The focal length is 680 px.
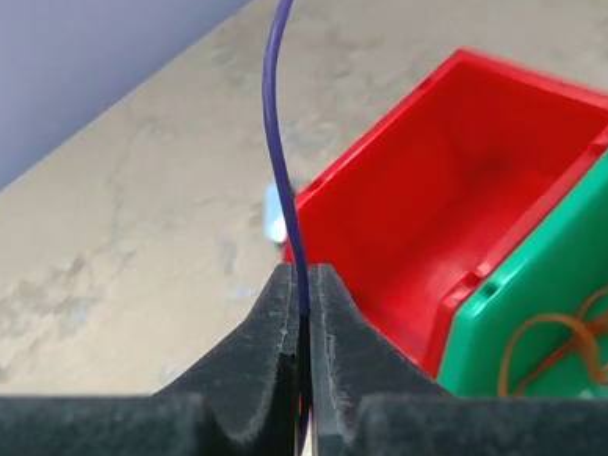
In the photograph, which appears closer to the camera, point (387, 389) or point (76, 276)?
point (387, 389)

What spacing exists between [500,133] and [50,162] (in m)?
0.45

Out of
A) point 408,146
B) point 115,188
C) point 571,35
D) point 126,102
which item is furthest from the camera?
point 126,102

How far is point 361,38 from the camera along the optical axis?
0.59 meters

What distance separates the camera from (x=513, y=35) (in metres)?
0.51

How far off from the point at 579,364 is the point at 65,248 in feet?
1.35

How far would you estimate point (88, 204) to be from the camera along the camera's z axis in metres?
0.59

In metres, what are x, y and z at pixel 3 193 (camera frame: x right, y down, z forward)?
(-0.292, -0.034, 0.662)

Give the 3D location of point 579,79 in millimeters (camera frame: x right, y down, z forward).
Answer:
(187, -101, 456)

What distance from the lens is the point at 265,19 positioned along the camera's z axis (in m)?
0.68

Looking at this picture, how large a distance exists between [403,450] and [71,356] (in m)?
0.48

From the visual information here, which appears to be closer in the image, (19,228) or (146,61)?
(19,228)

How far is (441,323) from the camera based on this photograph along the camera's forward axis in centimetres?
29.5

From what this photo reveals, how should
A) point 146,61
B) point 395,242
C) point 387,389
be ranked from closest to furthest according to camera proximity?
point 387,389
point 395,242
point 146,61

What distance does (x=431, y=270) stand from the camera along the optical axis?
1.328ft

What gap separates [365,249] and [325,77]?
0.22 metres

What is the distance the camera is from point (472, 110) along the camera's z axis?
41.2 cm

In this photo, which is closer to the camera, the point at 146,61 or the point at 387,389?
the point at 387,389

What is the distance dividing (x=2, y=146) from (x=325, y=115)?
0.36m

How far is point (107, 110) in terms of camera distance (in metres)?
0.69

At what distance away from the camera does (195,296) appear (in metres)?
0.47

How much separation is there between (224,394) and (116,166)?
56.1 centimetres

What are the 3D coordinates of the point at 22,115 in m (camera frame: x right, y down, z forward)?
(-0.289, -0.116, 0.696)
